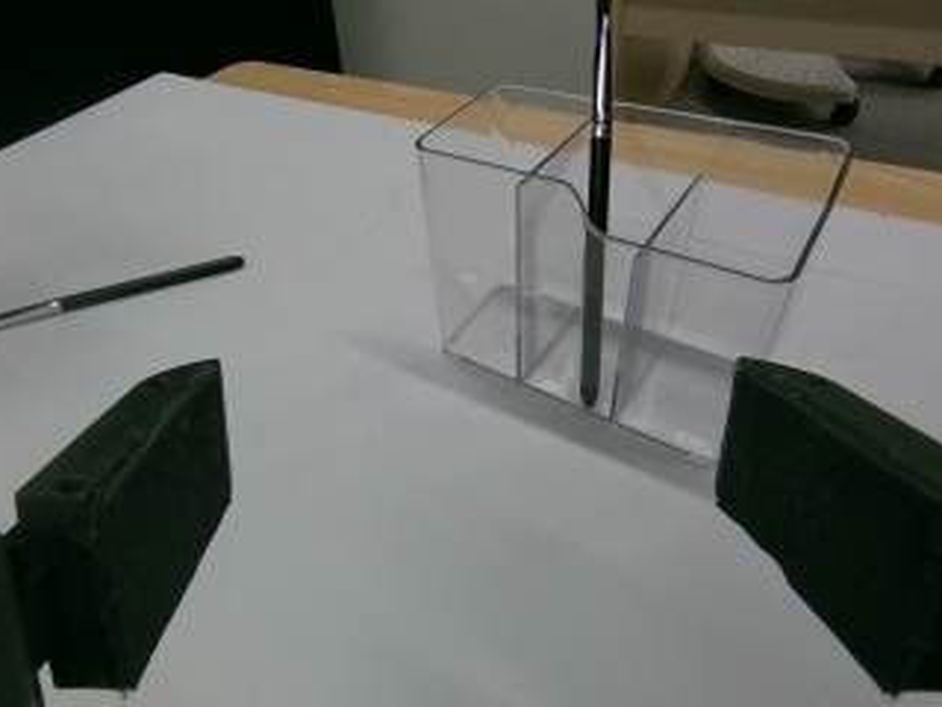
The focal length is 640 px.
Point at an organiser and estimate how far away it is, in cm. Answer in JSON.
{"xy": [722, 192], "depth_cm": 22.6}
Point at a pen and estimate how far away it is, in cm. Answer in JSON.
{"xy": [69, 301], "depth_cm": 34.7}
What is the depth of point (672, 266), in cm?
18.9
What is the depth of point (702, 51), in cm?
175.2
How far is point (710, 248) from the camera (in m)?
0.238
